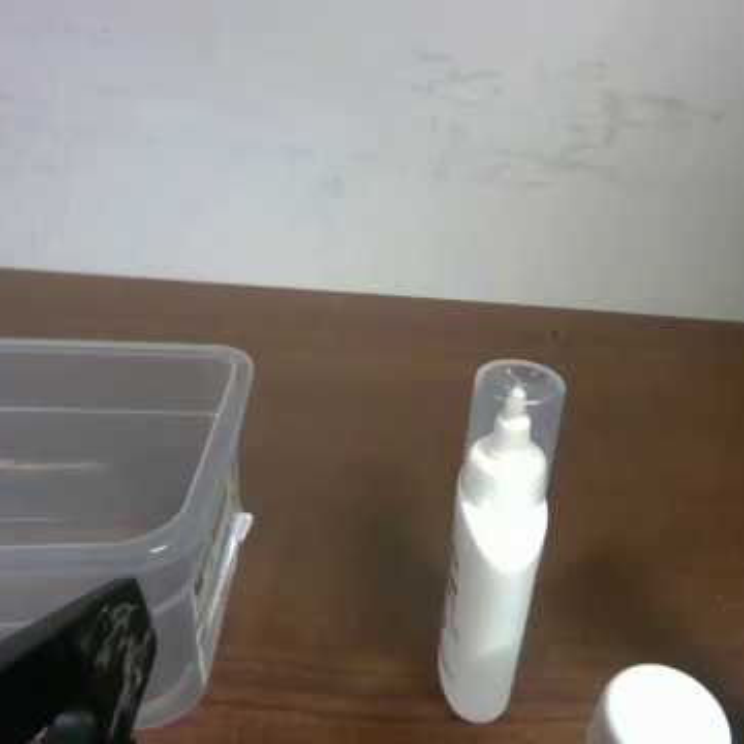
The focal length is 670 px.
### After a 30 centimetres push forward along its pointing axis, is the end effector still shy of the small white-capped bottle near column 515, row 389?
No

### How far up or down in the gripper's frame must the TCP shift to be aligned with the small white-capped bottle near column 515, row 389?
Down 2.3 centimetres

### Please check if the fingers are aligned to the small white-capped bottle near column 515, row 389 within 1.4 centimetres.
No

